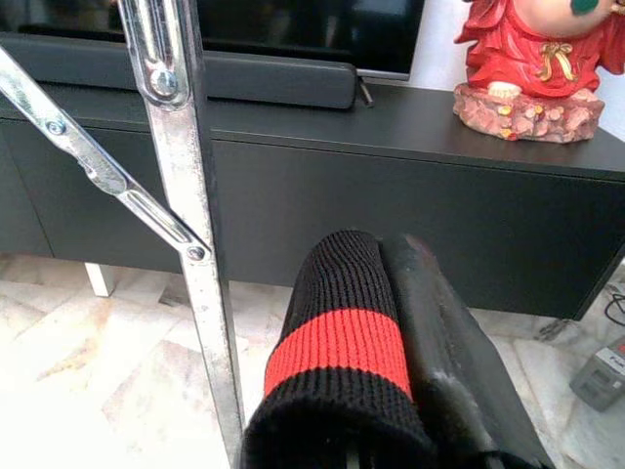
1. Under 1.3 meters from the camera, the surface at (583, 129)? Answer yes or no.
Yes
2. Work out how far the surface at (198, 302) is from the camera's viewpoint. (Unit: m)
0.210 meters
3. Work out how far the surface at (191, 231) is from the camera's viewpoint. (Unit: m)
0.178 meters
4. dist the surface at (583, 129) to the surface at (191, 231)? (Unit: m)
0.807 meters
